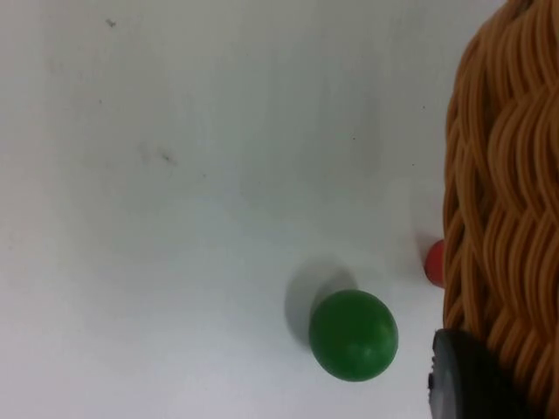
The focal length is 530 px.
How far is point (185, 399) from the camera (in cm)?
25.3
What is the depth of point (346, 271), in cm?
28.0
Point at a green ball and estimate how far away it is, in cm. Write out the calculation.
Position in the image: (352, 329)
Edges: (353, 290), (353, 381)
Apparent size = 381 - 290 = 91 px
Actual size ≈ 4.2 cm
Distance from the camera = focal length × actual size / apparent size = 530 × 4.2 / 91 = 24.5 cm
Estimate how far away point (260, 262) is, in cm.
26.1
